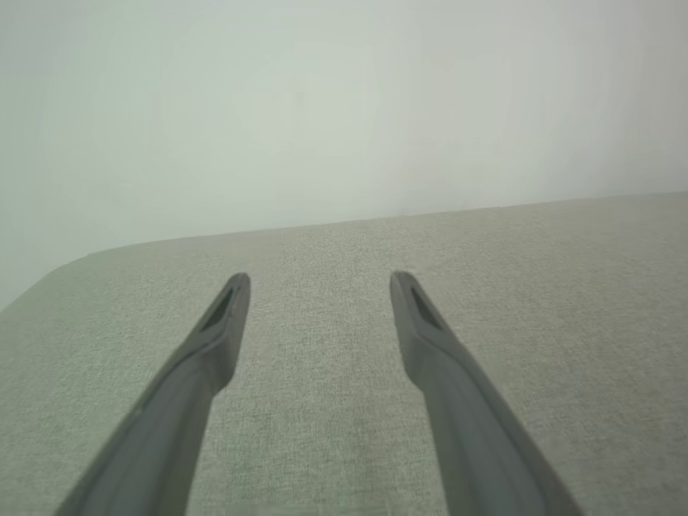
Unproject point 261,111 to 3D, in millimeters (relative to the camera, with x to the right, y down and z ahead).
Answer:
(-123, -217, 515)

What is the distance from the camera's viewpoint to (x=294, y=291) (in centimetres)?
29.2

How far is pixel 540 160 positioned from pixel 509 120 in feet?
0.302

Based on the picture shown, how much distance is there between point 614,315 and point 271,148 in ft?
1.537

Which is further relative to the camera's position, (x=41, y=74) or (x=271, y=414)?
(x=41, y=74)

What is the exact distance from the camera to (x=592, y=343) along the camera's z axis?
0.752 ft

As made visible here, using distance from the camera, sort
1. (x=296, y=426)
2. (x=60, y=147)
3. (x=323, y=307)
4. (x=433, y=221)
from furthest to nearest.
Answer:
(x=60, y=147)
(x=433, y=221)
(x=323, y=307)
(x=296, y=426)

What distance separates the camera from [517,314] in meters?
0.253

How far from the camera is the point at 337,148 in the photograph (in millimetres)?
553

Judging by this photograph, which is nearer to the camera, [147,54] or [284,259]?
[284,259]

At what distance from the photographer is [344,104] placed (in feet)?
1.720

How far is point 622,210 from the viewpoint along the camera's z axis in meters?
0.409

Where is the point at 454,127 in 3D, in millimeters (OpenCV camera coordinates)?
(168, -200, 557)

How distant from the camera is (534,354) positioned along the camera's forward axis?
8.78 inches

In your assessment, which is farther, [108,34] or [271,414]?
[108,34]

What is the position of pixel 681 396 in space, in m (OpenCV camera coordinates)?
(0.188, 0.077, 0.195)

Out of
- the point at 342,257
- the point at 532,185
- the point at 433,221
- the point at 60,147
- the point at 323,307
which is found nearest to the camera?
the point at 323,307

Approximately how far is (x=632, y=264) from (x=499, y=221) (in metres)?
0.127

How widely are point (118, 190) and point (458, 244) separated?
0.527 m

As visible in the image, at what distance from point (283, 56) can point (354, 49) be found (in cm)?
9.9

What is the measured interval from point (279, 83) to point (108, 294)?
1.196 ft

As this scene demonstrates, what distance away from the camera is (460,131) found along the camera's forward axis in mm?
562

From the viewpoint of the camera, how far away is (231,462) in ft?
0.564
